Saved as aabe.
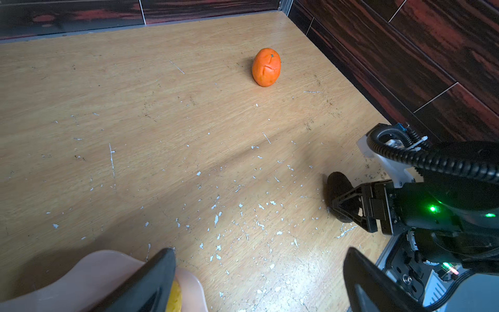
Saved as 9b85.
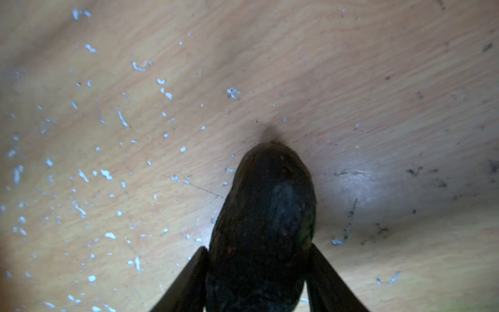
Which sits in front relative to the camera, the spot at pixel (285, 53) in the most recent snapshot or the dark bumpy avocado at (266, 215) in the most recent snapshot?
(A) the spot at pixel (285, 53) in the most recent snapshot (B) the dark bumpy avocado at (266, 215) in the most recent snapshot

B

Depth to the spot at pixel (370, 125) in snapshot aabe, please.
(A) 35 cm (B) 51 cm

B

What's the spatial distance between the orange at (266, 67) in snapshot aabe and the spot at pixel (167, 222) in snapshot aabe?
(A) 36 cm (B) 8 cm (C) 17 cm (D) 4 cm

A

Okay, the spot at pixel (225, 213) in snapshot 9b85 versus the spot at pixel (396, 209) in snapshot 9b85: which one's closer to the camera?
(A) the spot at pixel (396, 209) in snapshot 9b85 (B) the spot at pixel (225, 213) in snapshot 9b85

B

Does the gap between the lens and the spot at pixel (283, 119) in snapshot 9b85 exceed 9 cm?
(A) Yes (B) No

A

